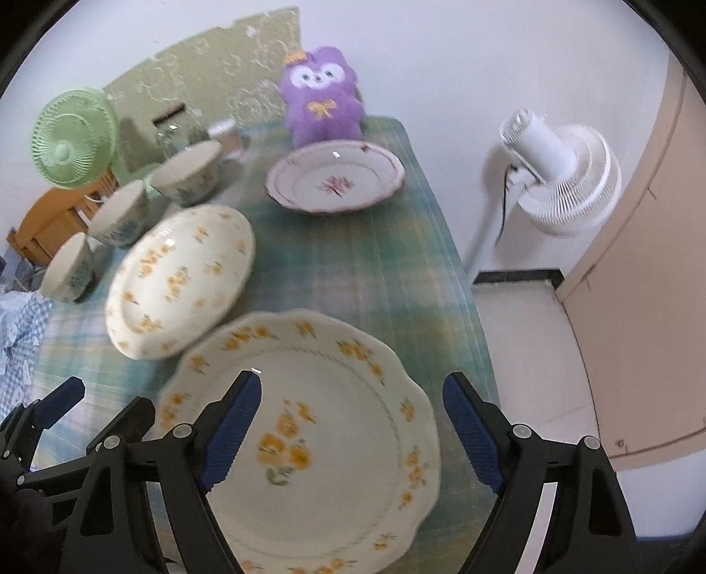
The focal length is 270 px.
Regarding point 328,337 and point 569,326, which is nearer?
point 328,337

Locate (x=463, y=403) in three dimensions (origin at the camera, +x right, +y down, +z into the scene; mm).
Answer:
(42, 38, 90)

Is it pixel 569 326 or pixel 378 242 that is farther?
pixel 569 326

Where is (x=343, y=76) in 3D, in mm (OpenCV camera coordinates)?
(-14, -387, 348)

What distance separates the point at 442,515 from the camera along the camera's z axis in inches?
5.86

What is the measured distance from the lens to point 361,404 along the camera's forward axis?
0.631 feet

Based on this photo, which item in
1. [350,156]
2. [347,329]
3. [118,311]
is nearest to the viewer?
[347,329]

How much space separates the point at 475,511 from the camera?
0.15 meters

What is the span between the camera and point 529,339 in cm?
95.4

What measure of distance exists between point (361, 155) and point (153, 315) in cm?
34.5

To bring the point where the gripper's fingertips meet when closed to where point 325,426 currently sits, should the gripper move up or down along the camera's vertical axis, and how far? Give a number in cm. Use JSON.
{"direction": "down", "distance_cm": 5.5}

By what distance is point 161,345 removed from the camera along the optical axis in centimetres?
20.1

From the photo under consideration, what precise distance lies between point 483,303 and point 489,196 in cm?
51.2

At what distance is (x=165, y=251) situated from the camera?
0.29 metres

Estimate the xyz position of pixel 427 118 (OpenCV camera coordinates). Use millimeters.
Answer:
(173, -413, 495)

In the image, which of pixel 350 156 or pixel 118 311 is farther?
pixel 350 156

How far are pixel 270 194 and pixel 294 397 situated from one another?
0.23 m

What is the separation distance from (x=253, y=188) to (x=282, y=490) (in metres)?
0.38

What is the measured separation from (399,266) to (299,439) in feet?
0.61

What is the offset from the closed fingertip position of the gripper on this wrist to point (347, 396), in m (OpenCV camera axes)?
(-0.004, 0.034, 0.066)

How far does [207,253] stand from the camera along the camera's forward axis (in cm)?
28.6

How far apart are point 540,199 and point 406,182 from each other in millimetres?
336

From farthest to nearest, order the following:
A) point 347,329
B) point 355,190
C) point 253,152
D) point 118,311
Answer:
point 253,152 > point 355,190 > point 118,311 > point 347,329

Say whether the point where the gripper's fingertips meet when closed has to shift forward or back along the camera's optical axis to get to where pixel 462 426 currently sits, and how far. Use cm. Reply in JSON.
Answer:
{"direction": "back", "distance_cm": 4.1}

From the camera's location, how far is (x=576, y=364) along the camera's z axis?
33.99 inches

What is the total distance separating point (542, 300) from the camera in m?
1.04

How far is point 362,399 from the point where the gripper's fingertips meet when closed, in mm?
74
